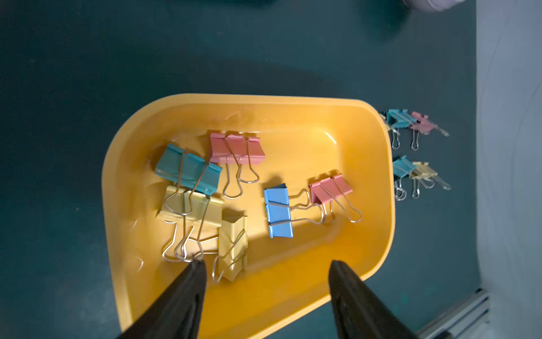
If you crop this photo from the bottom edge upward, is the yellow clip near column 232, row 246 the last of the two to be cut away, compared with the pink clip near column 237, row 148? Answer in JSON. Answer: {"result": "no"}
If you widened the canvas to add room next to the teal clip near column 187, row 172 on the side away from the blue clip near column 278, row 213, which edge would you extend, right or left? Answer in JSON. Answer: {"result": "left"}
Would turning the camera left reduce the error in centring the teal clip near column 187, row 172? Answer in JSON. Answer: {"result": "yes"}
